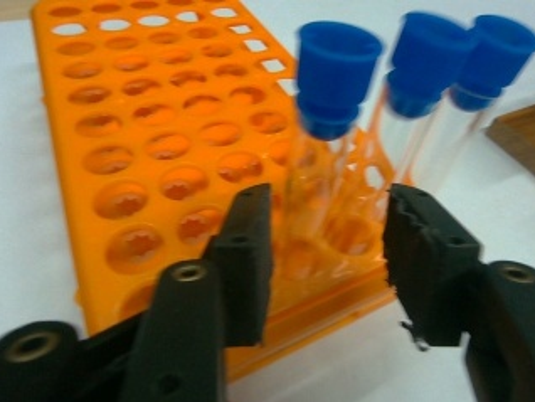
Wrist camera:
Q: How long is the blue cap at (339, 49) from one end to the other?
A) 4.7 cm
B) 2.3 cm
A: B) 2.3 cm
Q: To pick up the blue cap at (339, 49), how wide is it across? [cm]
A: 1.4 cm
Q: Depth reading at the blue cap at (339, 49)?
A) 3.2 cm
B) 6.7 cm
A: B) 6.7 cm
